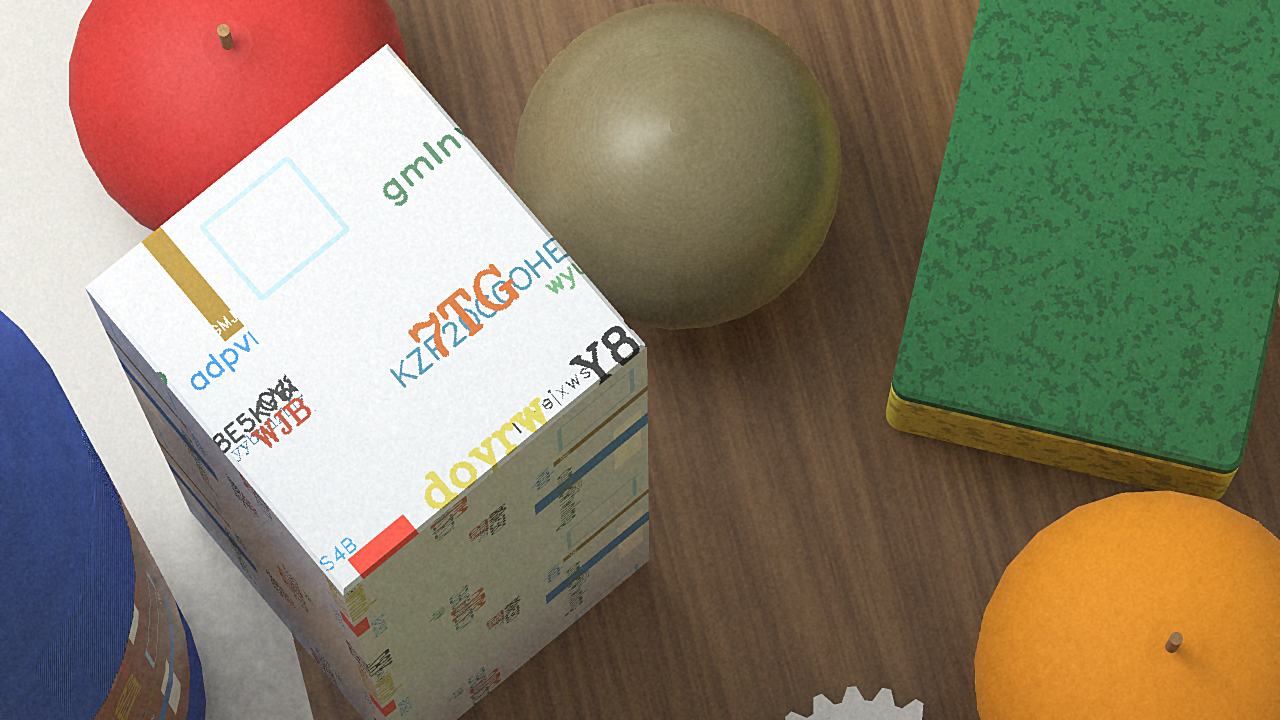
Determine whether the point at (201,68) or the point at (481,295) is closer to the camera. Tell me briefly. Closer: the point at (481,295)
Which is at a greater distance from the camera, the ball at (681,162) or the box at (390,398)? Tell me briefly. The ball is deeper.
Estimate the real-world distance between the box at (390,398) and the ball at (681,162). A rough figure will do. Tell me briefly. About 173 mm.
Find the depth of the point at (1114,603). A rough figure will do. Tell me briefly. 1059 mm or so.
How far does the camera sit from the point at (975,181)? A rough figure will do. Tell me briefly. I'd say 1104 mm.
